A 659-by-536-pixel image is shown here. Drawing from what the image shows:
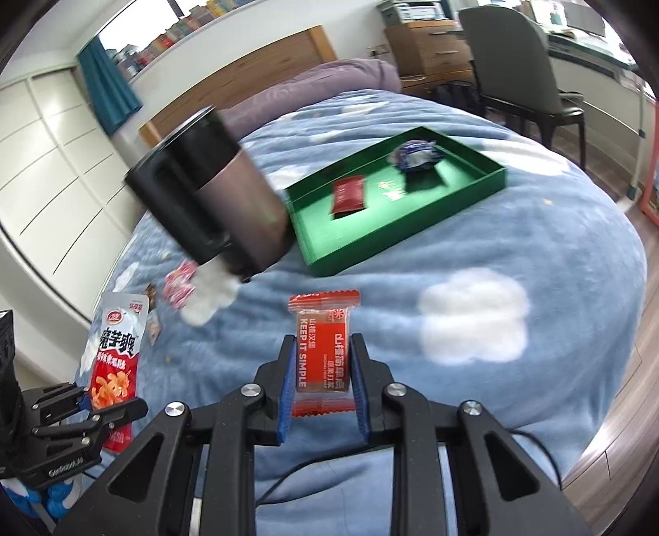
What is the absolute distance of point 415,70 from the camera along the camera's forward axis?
1239 millimetres

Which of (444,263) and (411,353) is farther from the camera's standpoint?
(444,263)

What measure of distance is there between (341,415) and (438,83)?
74.04 inches

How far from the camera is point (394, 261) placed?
0.889 ft

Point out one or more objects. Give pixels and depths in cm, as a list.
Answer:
- blue cloud-patterned blanket [494,392]: 15.1 cm
- green tray [474,188]: 26.3 cm
- small orange hawthorn snack bar [323,355]: 10.9 cm
- blue-and-white wrapped snack [416,155]: 33.6 cm
- dark red packet [349,198]: 37.3 cm
- dark cylinder [210,190]: 27.3 cm

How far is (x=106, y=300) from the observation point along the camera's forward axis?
178 mm

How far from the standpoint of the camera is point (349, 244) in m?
0.281

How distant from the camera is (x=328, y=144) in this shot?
1.826 ft

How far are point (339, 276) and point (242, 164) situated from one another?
7.46 inches

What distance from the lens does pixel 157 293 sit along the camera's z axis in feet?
1.498

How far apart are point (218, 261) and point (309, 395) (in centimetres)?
37.0

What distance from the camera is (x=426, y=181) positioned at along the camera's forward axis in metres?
0.344

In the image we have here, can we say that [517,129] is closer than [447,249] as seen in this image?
No

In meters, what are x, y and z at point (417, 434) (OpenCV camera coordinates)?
(0.026, 0.043, 0.056)

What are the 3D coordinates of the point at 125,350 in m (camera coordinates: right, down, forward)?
(-0.157, 0.059, 0.152)

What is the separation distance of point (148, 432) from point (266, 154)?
31.14 inches

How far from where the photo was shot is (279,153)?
0.663m

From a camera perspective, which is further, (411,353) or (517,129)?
(517,129)
